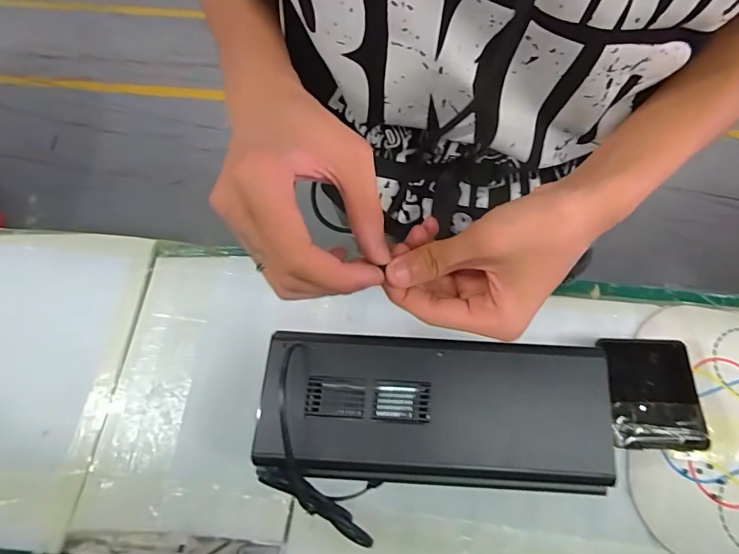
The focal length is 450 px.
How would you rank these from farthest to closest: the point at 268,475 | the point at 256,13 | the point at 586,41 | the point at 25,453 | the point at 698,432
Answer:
the point at 25,453 > the point at 698,432 > the point at 268,475 > the point at 256,13 > the point at 586,41

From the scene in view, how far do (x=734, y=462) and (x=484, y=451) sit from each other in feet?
1.30

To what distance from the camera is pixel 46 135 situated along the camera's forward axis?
5.908 ft

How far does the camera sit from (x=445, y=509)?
1.994ft

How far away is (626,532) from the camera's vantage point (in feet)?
1.88

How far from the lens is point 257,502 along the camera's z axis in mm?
635

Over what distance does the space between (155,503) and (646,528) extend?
2.097 ft

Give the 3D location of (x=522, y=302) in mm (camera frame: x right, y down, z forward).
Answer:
(86, 14, 246)

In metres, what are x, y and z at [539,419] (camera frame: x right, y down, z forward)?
(0.174, 0.144, 0.452)

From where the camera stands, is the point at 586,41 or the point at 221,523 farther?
the point at 221,523

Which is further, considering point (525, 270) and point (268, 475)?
point (268, 475)

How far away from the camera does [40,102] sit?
1885 mm

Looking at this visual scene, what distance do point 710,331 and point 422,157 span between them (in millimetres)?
555

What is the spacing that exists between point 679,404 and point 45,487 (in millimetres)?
836

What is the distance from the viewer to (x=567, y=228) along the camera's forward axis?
0.23 m

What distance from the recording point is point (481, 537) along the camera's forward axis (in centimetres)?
59.1

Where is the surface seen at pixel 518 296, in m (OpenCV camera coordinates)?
(0.084, 0.010, 0.245)

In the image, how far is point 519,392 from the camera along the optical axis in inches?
18.36

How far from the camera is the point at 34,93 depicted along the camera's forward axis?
1.90m

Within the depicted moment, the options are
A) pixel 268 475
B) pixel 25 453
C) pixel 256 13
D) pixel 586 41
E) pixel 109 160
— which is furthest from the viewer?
pixel 109 160

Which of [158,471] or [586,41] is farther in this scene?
[158,471]

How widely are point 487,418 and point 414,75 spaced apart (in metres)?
0.34

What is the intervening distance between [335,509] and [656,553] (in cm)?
41.7
